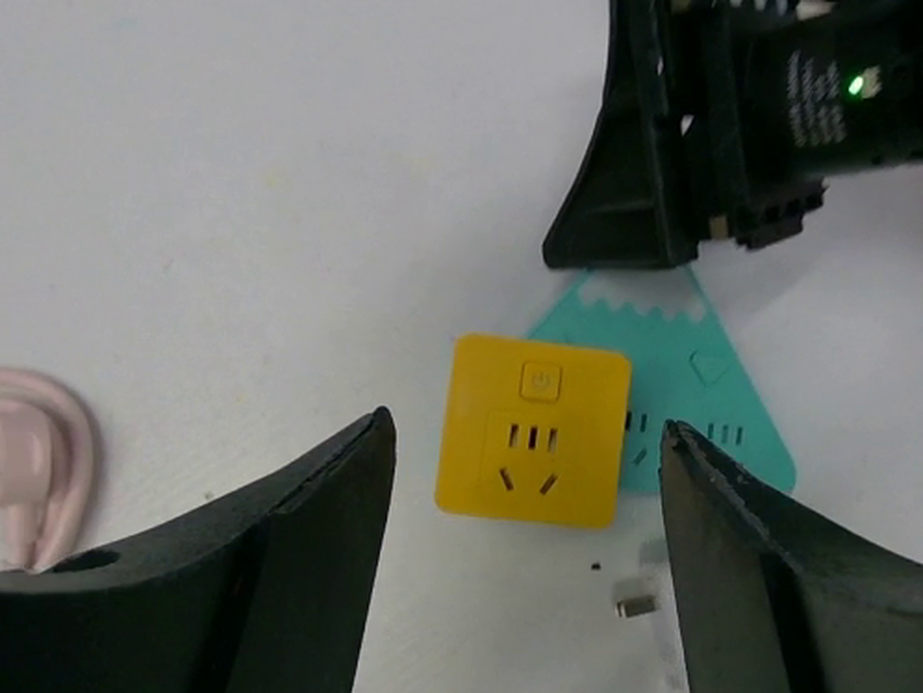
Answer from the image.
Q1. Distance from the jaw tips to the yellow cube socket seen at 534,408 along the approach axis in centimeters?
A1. 5.4

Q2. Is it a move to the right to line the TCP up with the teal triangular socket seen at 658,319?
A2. Yes

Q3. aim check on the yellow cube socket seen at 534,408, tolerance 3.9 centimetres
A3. No

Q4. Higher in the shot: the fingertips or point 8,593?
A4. The fingertips

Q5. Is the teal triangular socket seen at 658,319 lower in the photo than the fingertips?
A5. No

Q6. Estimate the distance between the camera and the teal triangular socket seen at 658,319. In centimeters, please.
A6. 31.0

